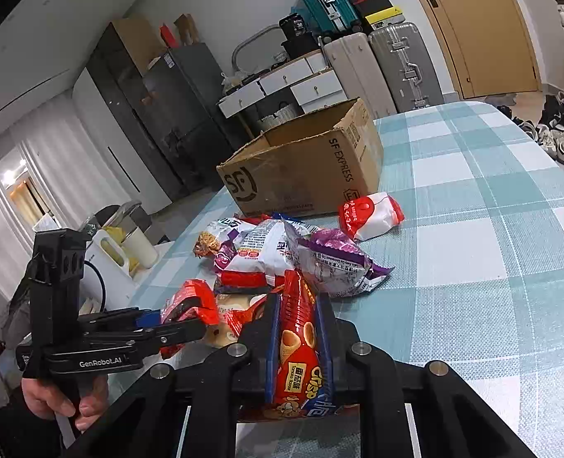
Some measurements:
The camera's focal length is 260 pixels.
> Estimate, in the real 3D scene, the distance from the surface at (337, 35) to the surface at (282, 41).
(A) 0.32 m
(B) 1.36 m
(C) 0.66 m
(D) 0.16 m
C
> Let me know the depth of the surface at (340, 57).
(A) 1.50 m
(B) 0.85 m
A
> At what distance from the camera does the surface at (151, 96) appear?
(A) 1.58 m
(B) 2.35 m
B
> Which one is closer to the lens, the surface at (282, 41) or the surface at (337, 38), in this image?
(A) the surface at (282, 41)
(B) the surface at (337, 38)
B
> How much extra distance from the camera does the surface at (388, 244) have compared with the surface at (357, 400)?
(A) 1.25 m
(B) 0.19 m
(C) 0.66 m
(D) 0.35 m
B
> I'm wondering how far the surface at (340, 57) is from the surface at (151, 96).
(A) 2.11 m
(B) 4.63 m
A
